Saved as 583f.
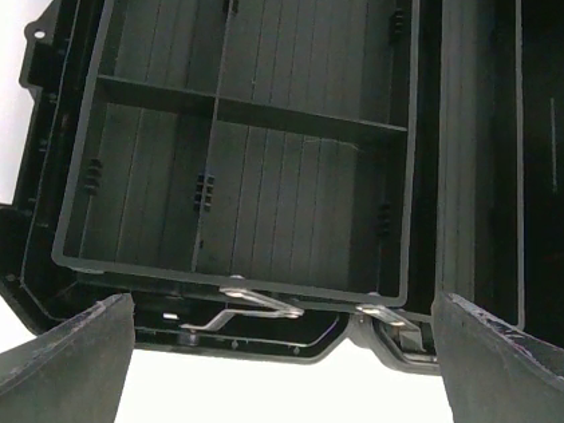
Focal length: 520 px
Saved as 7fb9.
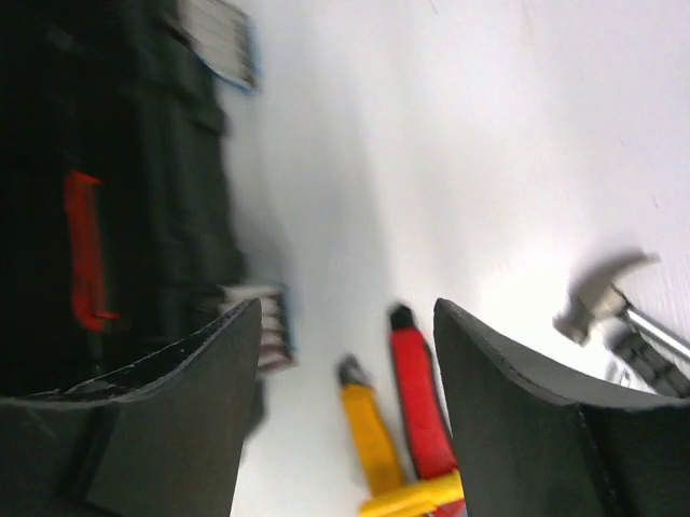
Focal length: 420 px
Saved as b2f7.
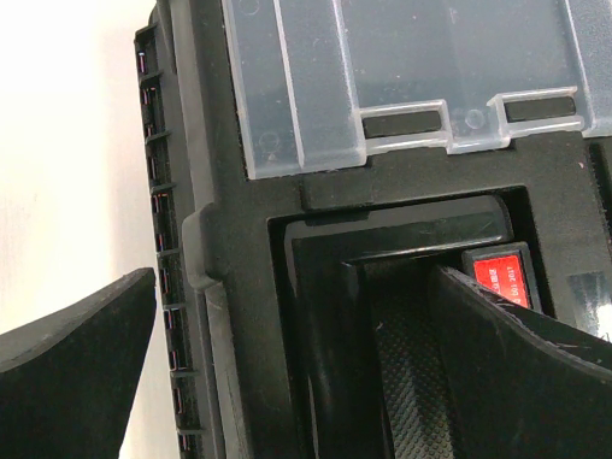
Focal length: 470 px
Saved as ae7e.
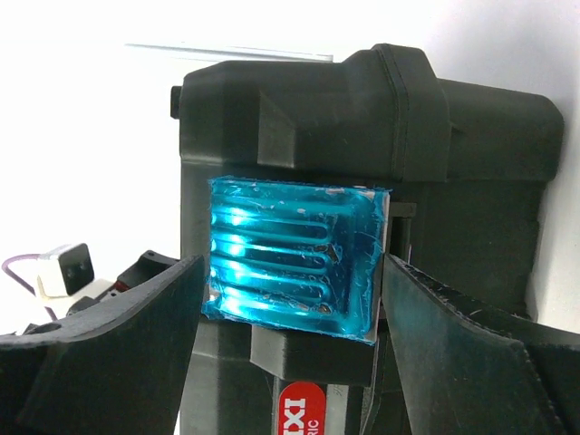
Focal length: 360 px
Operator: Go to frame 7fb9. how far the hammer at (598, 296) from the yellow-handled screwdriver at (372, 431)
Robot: 19.3 centimetres
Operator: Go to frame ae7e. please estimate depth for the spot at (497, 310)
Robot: 8.3 centimetres
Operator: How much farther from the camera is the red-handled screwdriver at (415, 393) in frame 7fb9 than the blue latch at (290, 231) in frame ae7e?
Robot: 16.4 centimetres
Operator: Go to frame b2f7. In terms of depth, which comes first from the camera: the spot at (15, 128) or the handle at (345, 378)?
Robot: the handle at (345, 378)
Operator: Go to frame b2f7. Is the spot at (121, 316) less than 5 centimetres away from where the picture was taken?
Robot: no
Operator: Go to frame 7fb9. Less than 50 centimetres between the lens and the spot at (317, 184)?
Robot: yes
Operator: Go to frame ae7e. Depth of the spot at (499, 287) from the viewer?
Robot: 21.8 centimetres
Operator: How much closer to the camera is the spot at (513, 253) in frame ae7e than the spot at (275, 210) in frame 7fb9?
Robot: 14.2 centimetres
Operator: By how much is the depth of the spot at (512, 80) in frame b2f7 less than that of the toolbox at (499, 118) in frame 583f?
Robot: 22.9 centimetres
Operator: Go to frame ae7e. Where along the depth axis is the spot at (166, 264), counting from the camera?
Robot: 40.2 centimetres
